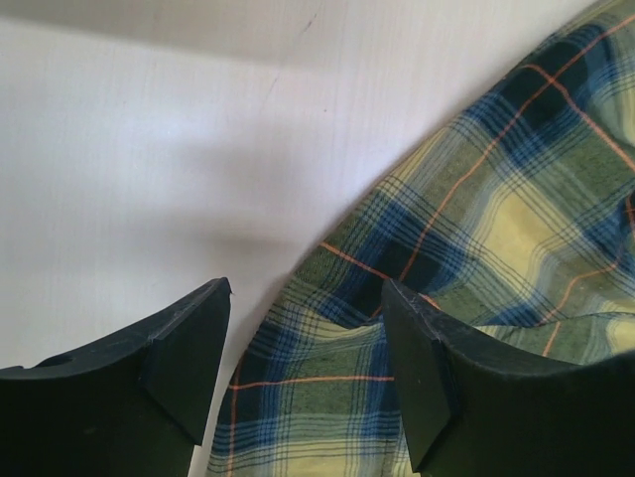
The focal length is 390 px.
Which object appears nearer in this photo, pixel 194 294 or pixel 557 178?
pixel 194 294

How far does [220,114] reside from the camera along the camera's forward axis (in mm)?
179

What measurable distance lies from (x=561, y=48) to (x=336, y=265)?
160 mm

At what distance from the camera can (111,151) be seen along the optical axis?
174 millimetres

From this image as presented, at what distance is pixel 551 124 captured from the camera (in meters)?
0.20

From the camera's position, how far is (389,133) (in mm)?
196

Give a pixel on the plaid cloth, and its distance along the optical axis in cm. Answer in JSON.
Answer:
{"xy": [476, 229], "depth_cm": 20.4}

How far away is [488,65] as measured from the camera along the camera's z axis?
199mm

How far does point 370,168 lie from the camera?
0.20 m

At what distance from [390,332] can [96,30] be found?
0.571 feet

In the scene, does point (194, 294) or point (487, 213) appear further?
point (487, 213)

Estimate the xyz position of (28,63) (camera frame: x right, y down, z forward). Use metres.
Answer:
(-0.123, -0.076, 0.162)

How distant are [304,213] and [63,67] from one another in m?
0.12

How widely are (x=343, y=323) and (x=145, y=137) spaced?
12.9 cm

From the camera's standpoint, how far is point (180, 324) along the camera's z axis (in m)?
0.10

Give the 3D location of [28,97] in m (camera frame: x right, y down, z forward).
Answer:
(-0.124, -0.062, 0.164)

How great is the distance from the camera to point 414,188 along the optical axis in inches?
7.47
